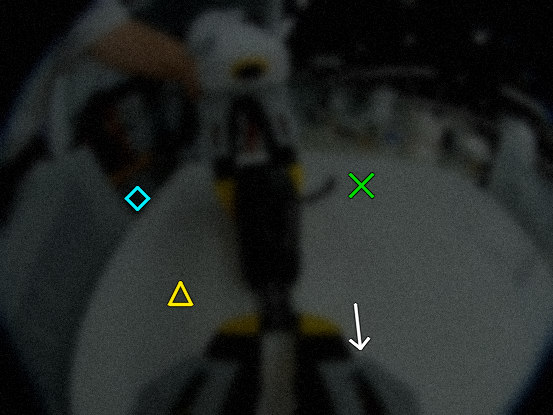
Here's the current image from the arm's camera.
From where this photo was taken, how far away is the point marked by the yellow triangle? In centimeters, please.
Roughly 14.0 cm.
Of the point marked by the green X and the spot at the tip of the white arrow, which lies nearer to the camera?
The nearer one is the spot at the tip of the white arrow.
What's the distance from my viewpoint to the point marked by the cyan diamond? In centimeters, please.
I'd estimate 70.3 cm.
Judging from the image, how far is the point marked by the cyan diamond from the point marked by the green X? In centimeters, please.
Somewhere around 89.7 cm.
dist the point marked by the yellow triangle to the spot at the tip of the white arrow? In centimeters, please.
15.6 cm or so.
